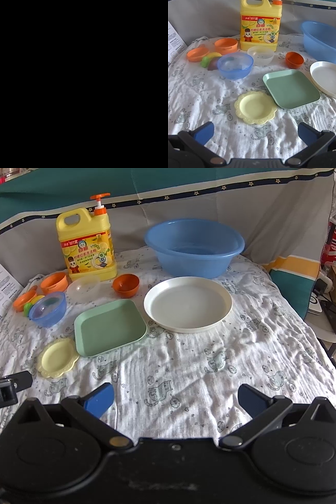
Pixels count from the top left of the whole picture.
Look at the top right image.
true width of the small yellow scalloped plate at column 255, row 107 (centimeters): 10.0
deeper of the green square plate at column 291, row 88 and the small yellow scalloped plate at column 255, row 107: green square plate
